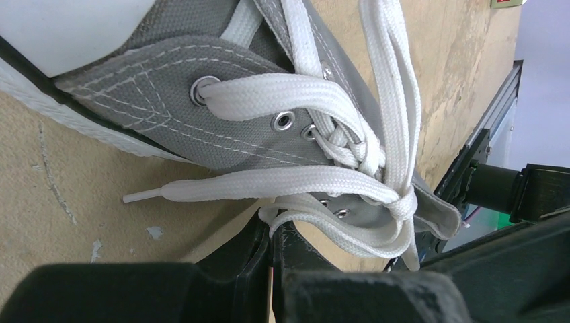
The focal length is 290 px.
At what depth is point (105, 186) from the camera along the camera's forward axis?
0.346ft

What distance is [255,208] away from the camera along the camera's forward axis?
161 mm

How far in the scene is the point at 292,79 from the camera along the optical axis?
0.078 m

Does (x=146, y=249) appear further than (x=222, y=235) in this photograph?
No

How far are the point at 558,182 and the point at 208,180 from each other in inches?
16.71

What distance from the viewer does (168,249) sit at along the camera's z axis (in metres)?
0.130

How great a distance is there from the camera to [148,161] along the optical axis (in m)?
0.114

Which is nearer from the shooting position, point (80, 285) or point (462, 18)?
point (80, 285)

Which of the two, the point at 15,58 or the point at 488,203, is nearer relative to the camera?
the point at 15,58

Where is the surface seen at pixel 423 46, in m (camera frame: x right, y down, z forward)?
(0.121, -0.106, 0.259)

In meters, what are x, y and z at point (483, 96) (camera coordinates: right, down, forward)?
(0.301, -0.105, 0.442)

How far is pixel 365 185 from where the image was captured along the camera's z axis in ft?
0.314

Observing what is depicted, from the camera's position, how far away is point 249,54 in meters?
0.079

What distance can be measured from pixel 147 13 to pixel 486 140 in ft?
1.788

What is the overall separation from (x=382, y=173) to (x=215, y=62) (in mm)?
71

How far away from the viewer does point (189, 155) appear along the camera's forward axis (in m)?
0.089

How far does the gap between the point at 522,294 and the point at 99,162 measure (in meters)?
0.155

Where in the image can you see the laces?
[302,182]
